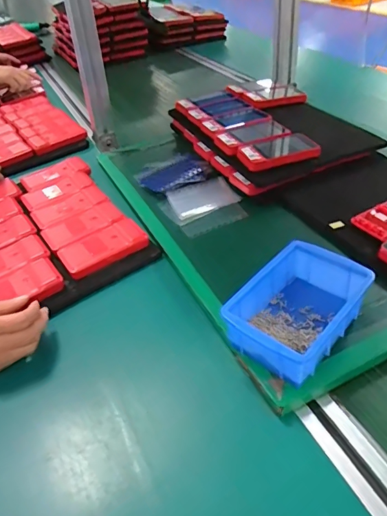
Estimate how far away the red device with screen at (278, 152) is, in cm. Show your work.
Opposite edges: (240, 161), (316, 142)
Actual size ≈ 12.3 cm
Size in the image = √((316 - 240)² + (161 - 142)²) = 78 px
Focal length ≈ 440 px
Distance from the camera = focal length · actual size / size in the image = 440 · 12.3 / 78 = 69.4 cm
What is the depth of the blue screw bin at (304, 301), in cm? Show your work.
Opposite edges: (335, 253), (254, 360)
Actual size ≈ 14.0 cm
Size in the image = √((335 - 254)² + (360 - 253)²) = 134 px
Distance from the camera = focal length · actual size / size in the image = 440 · 14.0 / 134 = 46.0 cm
